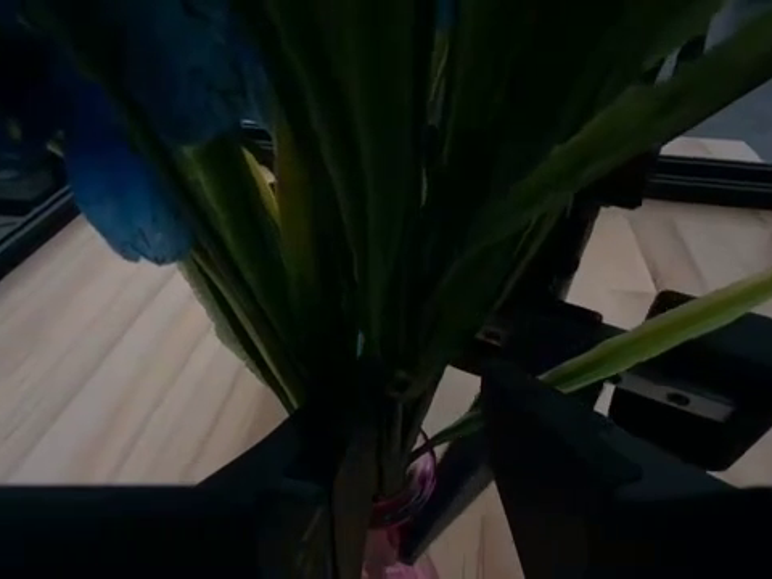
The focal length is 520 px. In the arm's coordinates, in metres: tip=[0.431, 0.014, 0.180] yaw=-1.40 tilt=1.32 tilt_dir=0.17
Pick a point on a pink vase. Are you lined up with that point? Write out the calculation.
Pink vase: at (396, 507)
Where the gripper would land if lowered vertically: (435, 384)
Offset right in the image: about -0.007 m
Offset up in the image: about 0.001 m
Image right, in the arm's axes = (cos(yaw), sin(yaw)) = (cos(-1.40), sin(-1.40)) = (0.170, -0.985)
Image up, in the arm's axes = (-sin(yaw), cos(yaw)) = (0.985, 0.170)
Move = offset right * image right + offset up * image up = -0.007 * (0.170, -0.985) + 0.001 * (0.985, 0.170) = (0.000, 0.007) m
Target = tip + move = (0.431, 0.014) + (0.000, 0.007) = (0.431, 0.021) m
Distance to move = sqrt(0.000^2 + 0.007^2) = 0.007 m
Lined up (within 0.02 m)? 0.007 < 0.02, so yes
